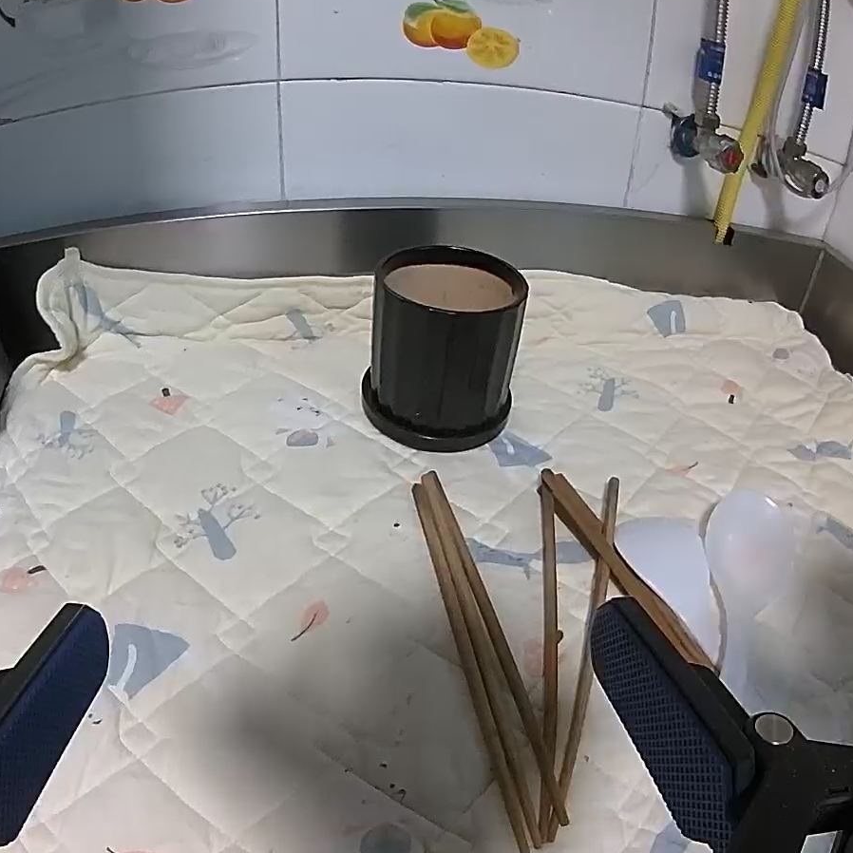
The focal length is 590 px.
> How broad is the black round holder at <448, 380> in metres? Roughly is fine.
0.09 meters.
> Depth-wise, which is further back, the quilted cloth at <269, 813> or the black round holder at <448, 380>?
The black round holder.
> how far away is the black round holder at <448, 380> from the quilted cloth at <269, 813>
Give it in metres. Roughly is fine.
0.27 meters.
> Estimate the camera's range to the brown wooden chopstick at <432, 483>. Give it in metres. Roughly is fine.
0.38 meters.
